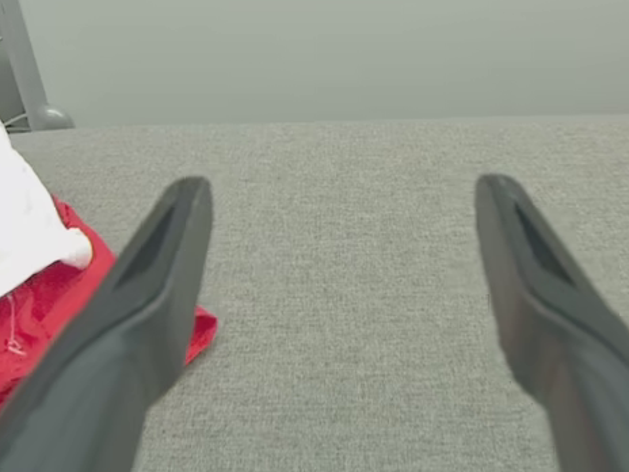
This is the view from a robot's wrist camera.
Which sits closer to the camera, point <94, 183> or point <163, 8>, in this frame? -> point <94, 183>
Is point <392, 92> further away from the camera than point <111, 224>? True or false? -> true
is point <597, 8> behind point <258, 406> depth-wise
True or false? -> true
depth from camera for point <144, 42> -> around 67.2 centimeters
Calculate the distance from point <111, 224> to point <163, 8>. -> around 36.1 centimeters
